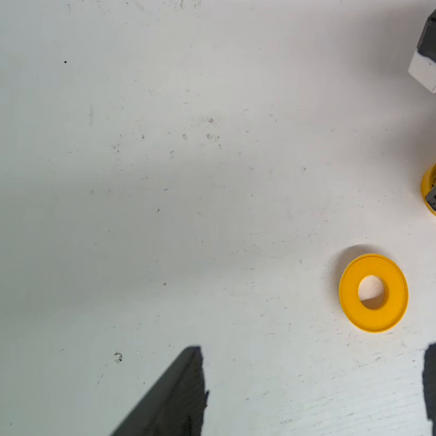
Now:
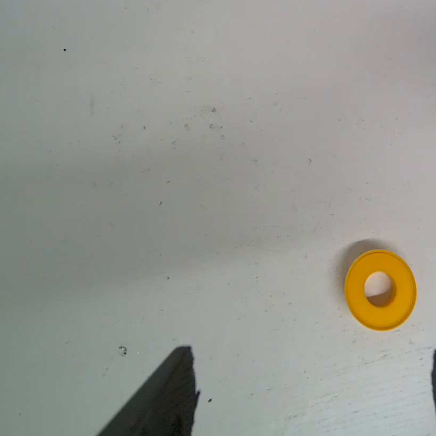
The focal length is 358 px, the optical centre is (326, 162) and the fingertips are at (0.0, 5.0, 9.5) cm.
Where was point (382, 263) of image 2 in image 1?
[375, 267]
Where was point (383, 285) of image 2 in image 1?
[376, 288]
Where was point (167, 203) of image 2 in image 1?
[165, 211]
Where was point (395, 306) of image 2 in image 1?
[388, 309]
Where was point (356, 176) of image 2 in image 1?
[348, 184]
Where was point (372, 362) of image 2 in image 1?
[366, 365]
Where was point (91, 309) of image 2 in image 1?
[86, 316]
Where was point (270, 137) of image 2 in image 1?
[265, 147]
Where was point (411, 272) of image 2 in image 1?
[403, 276]
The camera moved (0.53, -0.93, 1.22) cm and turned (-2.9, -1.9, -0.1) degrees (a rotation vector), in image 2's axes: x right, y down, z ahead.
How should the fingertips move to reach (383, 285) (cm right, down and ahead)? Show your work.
In image 1: (376, 288)
Lens distortion: small
Corrected for the turn = (376, 288) rotated by (2.9, 1.9, 0.1) degrees = (387, 269)
Parallax in y = 269 - 285 = -16 px
Pixels from centre = 269 - 162 = 107 px
Depth = (focal length × move down - pixels from centre × move ahead) / parallax = (358 × (-0.93) - 107 × 1.22) / (-16) = (-332.94 - 130.54) / (-16) = -463.48 / (-16) = 29.0 cm
Right of the camera ≈ 4.6 cm
Down from the camera ≈ 9.3 cm
Offset = (right, down, depth) - fingertips = (4.6, 9.3, 29.0) - (0.0, 5.0, 9.5) = (4.6, 4.3, 19.5) cm
Would closing now pinch that exact spot? no
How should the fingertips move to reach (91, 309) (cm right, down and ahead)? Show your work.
In image 1: (86, 316)
Lens distortion: small
Corrected for the turn = (86, 316) rotated by (2.9, 1.9, 0.1) degrees = (107, 292)
Parallax in y = 292 - 309 = -17 px
Pixels from centre = 292 - 162 = 130 px
Depth = (focal length × move down - pixels from centre × move ahead) / parallax = (358 × (-0.93) - 130 × 1.22) / (-17) = (-332.94 - 158.6) / (-17) = -491.54 / (-17) = 28.9 cm
Right of the camera ≈ -19.1 cm
Down from the camera ≈ 11.1 cm
Offset = (right, down, depth) - fingertips = (-19.1, 11.1, 28.9) - (0.0, 5.0, 9.5) = (-19.1, 6.1, 19.4) cm
Would closing now pinch that exact spot? no
